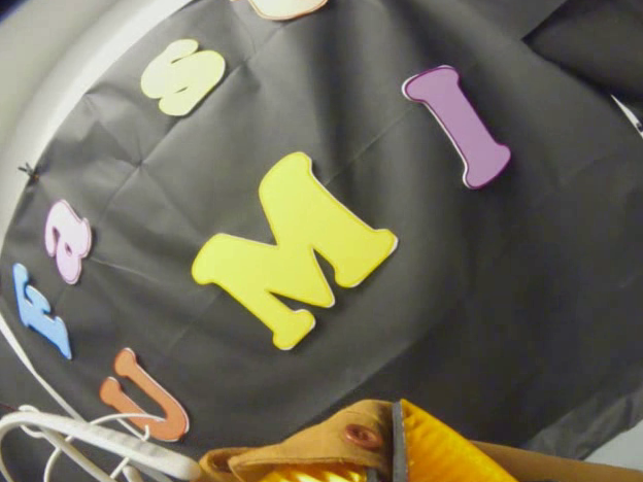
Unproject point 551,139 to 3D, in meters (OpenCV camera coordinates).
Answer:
(0.486, -0.274, 0.562)

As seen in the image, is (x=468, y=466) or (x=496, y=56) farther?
(x=496, y=56)

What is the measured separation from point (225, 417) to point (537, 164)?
3.233ft

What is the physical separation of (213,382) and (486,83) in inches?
38.82

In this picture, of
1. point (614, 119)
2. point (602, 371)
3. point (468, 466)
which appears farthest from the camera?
point (602, 371)

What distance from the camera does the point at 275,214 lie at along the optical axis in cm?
65.8

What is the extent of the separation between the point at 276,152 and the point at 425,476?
0.663 meters

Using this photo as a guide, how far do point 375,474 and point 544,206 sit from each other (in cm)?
71.8

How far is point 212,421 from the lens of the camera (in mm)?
675

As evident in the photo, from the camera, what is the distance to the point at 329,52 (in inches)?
24.55

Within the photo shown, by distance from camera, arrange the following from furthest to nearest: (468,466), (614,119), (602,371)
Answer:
(602,371) > (614,119) > (468,466)

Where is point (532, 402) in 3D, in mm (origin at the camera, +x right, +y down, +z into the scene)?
(548, 484, 643)

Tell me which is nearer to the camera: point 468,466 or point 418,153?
point 468,466

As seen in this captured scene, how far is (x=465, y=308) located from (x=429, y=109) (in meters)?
0.482

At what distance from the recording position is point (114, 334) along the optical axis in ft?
2.293

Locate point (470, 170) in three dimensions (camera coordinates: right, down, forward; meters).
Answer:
(0.293, -0.169, 0.603)

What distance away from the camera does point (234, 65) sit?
66.7cm

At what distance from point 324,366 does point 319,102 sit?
0.632 meters

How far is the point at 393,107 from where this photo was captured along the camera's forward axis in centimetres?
61.3

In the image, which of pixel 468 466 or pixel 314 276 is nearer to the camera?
pixel 468 466

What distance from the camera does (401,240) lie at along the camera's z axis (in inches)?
24.69

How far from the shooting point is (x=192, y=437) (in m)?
0.682

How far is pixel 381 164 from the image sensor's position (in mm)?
626
